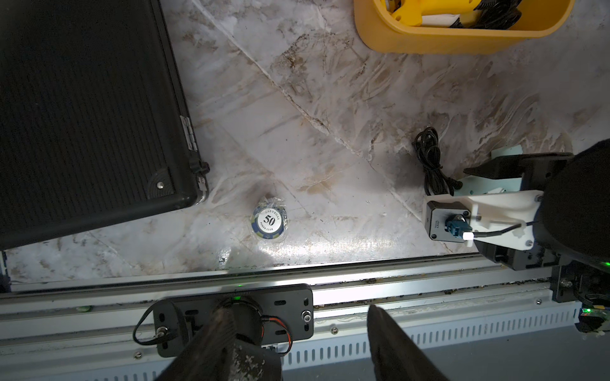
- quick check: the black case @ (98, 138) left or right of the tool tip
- left
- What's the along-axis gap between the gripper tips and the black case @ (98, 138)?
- approx. 12.5 centimeters
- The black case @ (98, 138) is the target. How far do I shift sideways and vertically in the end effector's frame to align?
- left 17.5 centimeters and up 4.8 centimeters
